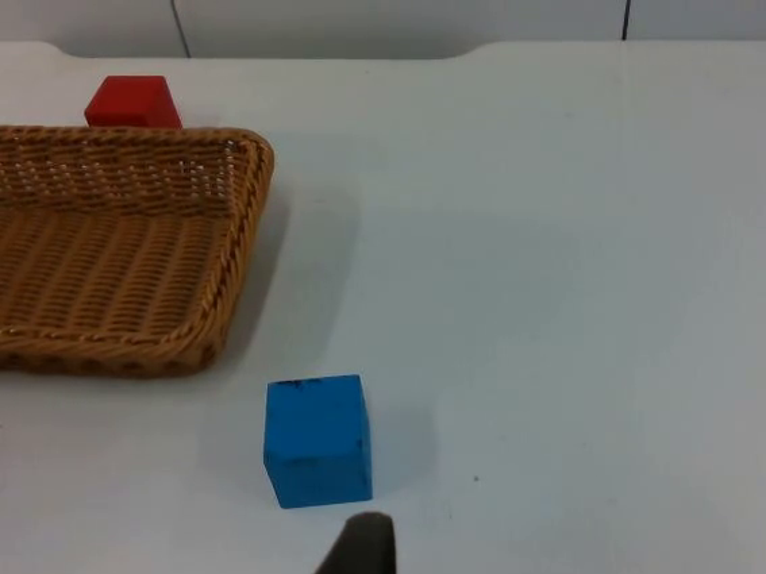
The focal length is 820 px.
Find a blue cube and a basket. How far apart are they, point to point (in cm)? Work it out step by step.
Blue cube: at (316, 424), depth ≈ 40.9 cm
Basket: at (127, 223), depth ≈ 58.1 cm
Difference in the image plane ≈ 20.0 cm
Depth difference = 58.1 - 40.9 = 17.2 cm
Distance = √(difference in the image plane² + depth difference²) = √(20.0² + 17.2²) = 26.4 cm
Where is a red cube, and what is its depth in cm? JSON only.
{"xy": [124, 100], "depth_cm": 62.2}
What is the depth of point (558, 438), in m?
0.453
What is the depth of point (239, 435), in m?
0.469
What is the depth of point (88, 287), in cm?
53.8
